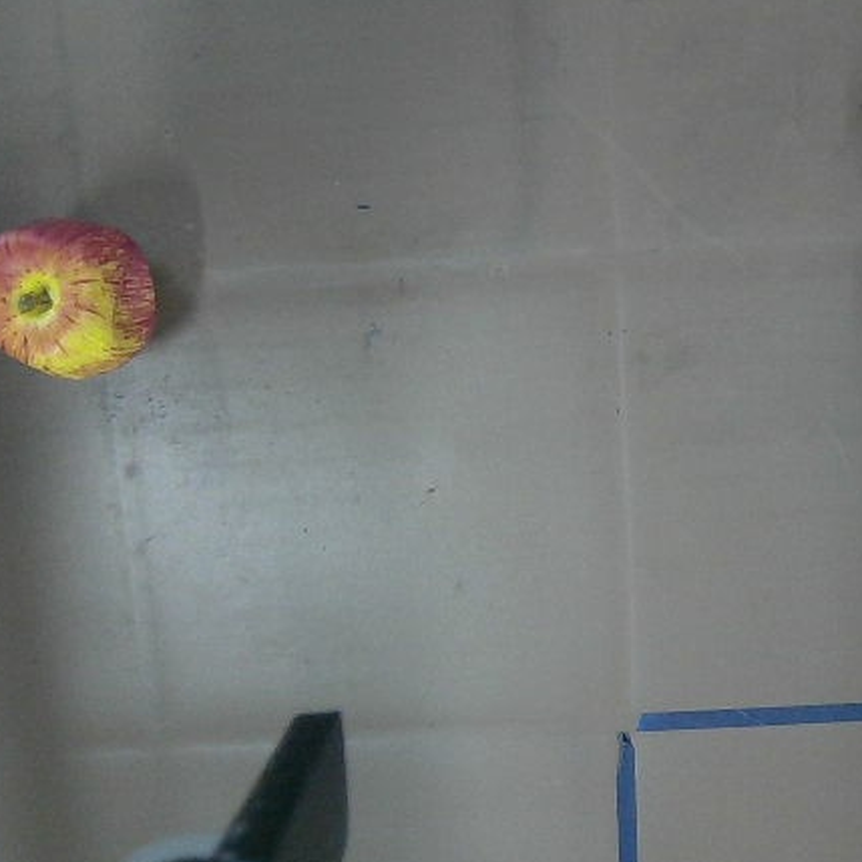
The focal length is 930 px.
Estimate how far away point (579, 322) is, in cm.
45.1
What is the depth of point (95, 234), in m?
0.398
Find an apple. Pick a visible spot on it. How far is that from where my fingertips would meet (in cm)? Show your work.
Where the fingertips would meet: at (623, 732), depth ≈ 16.0 cm
Apple: at (61, 288), depth ≈ 38.6 cm
Ahead = object depth - fingertip depth = 38.6 - 16.0 = 22.6 cm
Right of the fingertips ≈ -21.6 cm
Down from the fingertips ≈ -10.3 cm
Straight-line distance = √(ahead² + right² + down²) = √(22.6² + (-21.6)² + (-10.3)²) = 32.9 cm
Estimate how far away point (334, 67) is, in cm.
43.4
